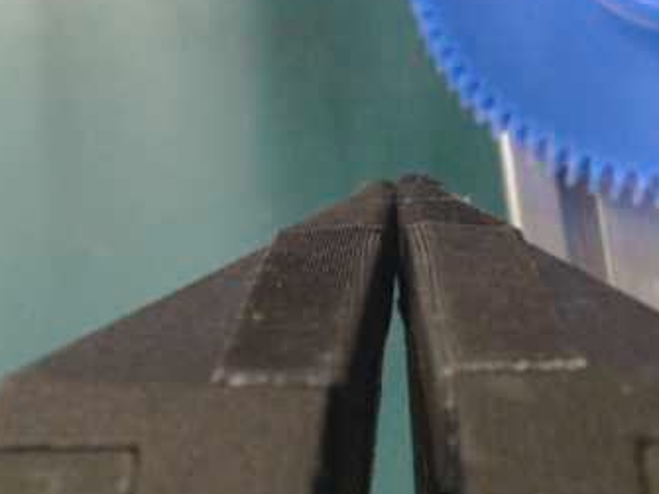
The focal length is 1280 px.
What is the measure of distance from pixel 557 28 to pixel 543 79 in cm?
1.1

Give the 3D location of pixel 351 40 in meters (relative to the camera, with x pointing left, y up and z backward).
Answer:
(-0.005, 0.051, -0.315)

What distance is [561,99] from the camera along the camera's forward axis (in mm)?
252

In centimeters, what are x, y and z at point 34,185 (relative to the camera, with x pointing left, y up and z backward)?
(7.2, 1.5, -31.9)

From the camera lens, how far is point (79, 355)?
9.2 cm

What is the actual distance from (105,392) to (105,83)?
24.6 centimetres

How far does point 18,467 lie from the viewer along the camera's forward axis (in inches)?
3.09

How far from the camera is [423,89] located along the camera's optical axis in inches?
12.18

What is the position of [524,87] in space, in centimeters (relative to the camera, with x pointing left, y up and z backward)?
(-3.9, 3.2, -25.3)

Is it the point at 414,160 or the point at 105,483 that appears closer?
the point at 105,483

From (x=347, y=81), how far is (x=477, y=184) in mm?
42

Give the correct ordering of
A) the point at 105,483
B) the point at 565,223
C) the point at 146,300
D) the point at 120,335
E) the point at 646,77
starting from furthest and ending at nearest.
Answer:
the point at 146,300 → the point at 565,223 → the point at 646,77 → the point at 120,335 → the point at 105,483

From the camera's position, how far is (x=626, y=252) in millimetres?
274

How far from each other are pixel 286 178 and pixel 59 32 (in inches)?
2.81

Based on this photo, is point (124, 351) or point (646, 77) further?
point (646, 77)

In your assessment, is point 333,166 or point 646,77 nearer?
point 646,77

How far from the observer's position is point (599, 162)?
248 mm

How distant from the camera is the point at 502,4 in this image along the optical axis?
0.257 m

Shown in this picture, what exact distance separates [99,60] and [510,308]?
0.782ft

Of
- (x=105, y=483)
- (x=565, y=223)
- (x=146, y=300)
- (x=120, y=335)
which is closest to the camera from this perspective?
(x=105, y=483)

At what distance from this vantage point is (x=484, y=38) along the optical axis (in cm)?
25.6

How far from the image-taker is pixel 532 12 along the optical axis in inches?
10.07

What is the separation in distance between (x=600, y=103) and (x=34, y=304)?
0.145m
